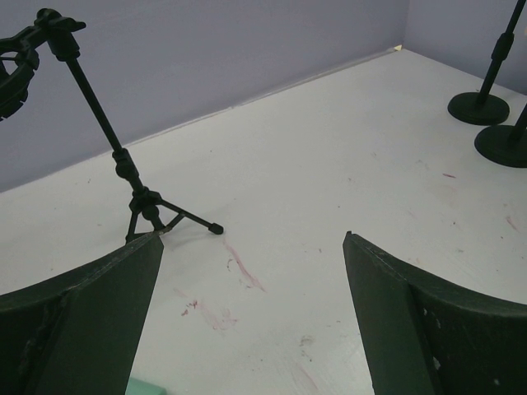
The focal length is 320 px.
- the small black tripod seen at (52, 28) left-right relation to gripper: left
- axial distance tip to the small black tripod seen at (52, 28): 20.3 centimeters
